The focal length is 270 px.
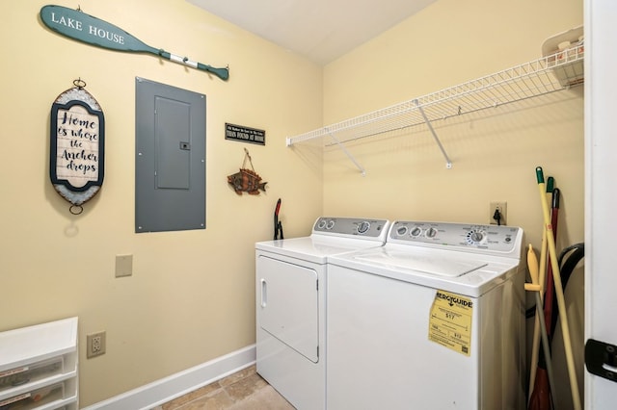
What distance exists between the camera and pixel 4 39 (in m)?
1.23

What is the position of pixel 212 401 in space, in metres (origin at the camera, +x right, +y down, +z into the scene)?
(-0.59, 1.22, 1.65)

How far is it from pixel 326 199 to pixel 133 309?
67.1 inches

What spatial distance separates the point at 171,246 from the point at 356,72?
6.56ft

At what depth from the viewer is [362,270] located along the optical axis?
1.23m

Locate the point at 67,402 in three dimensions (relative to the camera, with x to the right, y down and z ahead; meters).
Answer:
(-1.01, 0.82, 1.11)

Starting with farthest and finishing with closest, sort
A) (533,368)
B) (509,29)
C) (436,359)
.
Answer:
(509,29) → (533,368) → (436,359)

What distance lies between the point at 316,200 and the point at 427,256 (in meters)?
1.30

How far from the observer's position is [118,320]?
1.52 m

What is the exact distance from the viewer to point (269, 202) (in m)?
2.19

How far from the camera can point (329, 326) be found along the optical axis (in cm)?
139

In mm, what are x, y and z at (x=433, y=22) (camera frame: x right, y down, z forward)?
(831, -1216, 1771)

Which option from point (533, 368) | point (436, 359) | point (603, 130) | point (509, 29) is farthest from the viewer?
point (509, 29)

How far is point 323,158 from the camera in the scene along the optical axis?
2598mm

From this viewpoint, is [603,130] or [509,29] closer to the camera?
[603,130]

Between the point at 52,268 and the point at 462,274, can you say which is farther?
the point at 52,268

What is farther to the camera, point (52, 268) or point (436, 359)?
point (52, 268)

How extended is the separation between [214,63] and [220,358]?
2.10m

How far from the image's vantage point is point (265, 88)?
7.11ft

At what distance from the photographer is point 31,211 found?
50.9 inches

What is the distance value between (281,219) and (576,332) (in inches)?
73.4

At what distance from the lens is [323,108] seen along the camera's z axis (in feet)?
8.55

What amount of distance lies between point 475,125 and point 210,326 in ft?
7.11
